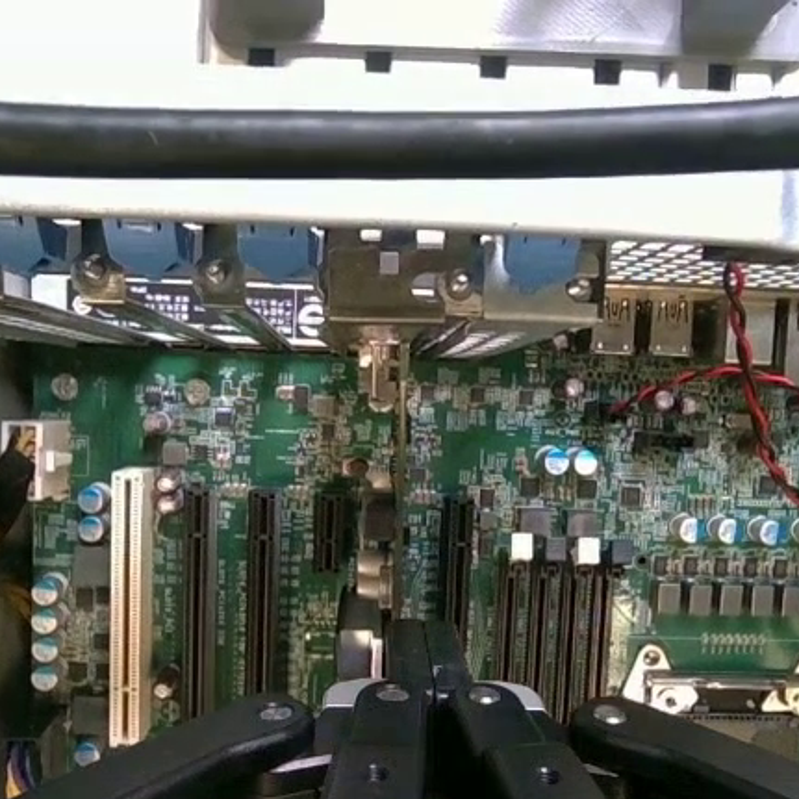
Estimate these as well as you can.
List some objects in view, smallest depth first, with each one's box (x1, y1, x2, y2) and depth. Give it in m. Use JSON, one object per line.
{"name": "blue plastic clip", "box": [102, 219, 200, 280], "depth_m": 0.109}
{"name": "blue plastic clip", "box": [237, 224, 321, 282], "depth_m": 0.110}
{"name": "blue plastic clip", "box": [502, 235, 580, 293], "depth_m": 0.111}
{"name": "white expansion slot", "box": [109, 467, 154, 747], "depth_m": 0.219}
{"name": "black memory slot", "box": [245, 489, 282, 695], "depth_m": 0.225}
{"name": "blue capacitor", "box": [78, 482, 111, 515], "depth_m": 0.226}
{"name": "black memory slot", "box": [439, 495, 475, 651], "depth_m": 0.227}
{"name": "black memory slot", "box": [493, 558, 526, 682], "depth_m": 0.228}
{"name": "black memory slot", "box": [313, 491, 350, 573], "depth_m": 0.228}
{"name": "black memory slot", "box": [182, 486, 217, 719], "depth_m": 0.228}
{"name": "blue capacitor", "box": [72, 740, 102, 767], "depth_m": 0.230}
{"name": "black memory slot", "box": [523, 560, 560, 699], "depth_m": 0.234}

